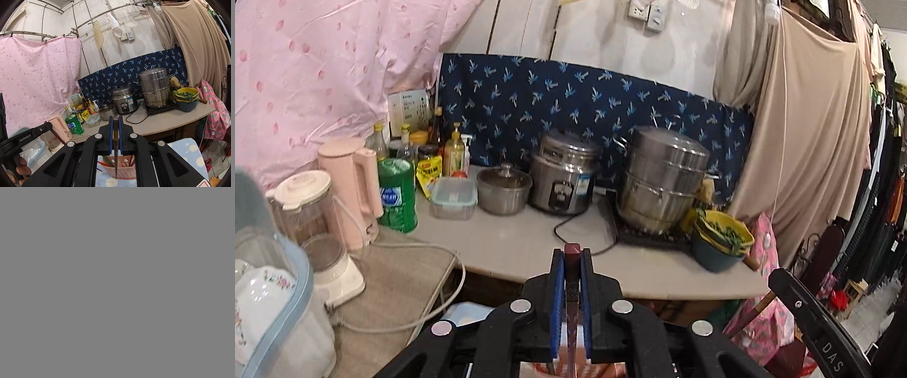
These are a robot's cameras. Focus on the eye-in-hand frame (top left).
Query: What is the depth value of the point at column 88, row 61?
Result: 118.6 cm
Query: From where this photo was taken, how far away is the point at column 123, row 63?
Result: 99.2 cm
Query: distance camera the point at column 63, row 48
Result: 86.8 cm
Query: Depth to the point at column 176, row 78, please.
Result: 72.4 cm
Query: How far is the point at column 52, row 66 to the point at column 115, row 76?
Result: 78.3 cm
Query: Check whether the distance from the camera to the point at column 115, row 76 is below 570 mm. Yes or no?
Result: no
